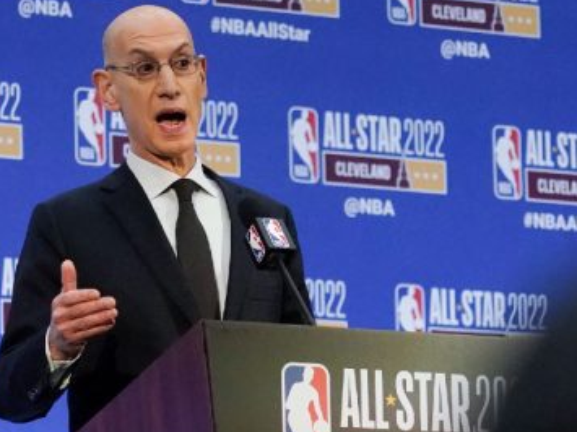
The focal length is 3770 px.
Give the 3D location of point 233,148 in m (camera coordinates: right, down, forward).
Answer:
(-0.18, -0.22, 12.46)

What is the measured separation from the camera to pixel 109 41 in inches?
300

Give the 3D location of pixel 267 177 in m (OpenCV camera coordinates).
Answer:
(-0.07, -0.13, 12.49)

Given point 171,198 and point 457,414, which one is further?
point 171,198

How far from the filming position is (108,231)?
6946 millimetres

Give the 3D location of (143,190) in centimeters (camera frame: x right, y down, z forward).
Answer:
(-27, -5, 714)

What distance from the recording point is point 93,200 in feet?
23.3

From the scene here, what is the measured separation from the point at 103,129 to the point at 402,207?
128cm

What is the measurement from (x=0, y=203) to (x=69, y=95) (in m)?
0.47

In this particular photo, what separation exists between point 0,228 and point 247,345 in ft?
23.6

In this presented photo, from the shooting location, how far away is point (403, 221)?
12863 mm

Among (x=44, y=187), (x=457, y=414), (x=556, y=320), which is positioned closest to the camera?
(x=556, y=320)

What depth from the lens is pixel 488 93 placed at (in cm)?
1326

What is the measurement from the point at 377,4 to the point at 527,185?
0.83 meters

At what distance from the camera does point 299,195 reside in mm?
12578

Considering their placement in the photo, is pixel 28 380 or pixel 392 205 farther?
pixel 392 205

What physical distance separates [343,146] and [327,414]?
316 inches

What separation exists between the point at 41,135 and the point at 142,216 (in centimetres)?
505

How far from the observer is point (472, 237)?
13.0 meters

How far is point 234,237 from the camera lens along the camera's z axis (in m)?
6.99

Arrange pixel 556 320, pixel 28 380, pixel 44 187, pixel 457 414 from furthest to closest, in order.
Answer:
pixel 44 187 > pixel 28 380 > pixel 457 414 > pixel 556 320

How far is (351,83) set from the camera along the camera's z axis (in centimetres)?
1285

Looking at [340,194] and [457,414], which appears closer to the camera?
[457,414]
